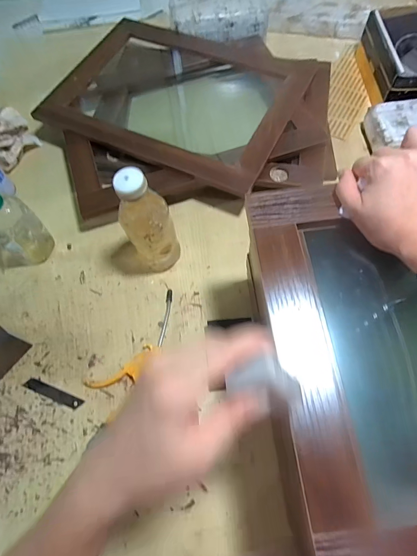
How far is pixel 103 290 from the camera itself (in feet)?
1.872

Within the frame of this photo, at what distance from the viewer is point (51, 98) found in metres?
0.666

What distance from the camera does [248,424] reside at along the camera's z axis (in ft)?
0.706

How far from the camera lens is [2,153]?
2.241 ft

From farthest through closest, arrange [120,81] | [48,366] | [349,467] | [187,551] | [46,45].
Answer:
1. [46,45]
2. [120,81]
3. [48,366]
4. [187,551]
5. [349,467]

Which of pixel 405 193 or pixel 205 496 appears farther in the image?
pixel 205 496

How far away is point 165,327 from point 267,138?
38.4cm

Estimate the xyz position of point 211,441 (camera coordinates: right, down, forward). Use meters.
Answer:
(0.002, 0.099, 0.200)

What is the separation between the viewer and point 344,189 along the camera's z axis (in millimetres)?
335

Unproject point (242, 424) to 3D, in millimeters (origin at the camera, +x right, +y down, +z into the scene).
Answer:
(22, 94, 214)

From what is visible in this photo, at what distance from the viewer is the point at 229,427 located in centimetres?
20.9

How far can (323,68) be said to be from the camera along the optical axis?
70.2cm

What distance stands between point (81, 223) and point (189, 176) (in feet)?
0.753

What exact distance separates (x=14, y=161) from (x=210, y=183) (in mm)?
431

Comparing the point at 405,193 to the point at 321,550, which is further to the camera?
the point at 405,193

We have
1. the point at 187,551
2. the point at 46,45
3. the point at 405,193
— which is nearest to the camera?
the point at 405,193

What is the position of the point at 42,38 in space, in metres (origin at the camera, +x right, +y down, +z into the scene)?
(-0.451, -0.650, 0.899)

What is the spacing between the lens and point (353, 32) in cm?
80.0

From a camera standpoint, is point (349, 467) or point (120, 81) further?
point (120, 81)

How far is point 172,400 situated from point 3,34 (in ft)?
3.800

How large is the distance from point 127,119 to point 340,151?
456mm

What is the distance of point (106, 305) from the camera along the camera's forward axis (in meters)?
0.558

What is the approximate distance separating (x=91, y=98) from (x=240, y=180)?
1.293 feet
